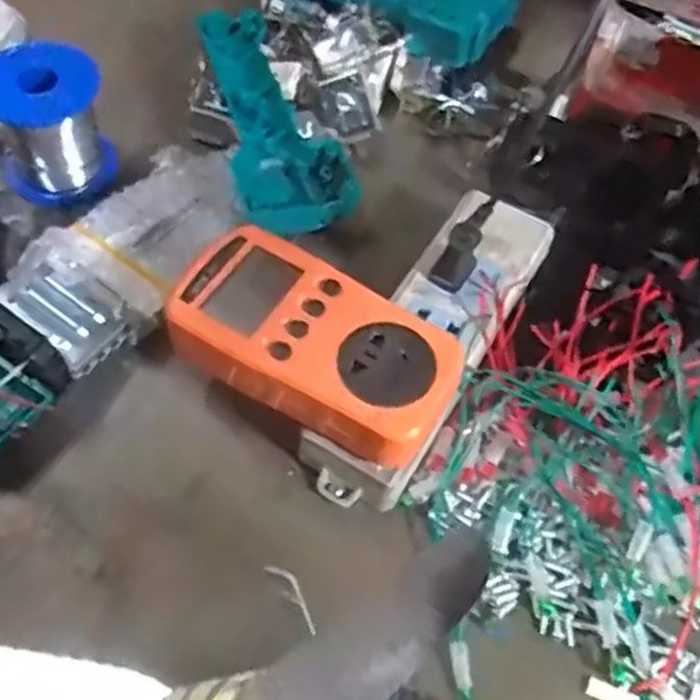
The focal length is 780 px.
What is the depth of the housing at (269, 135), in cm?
46.5
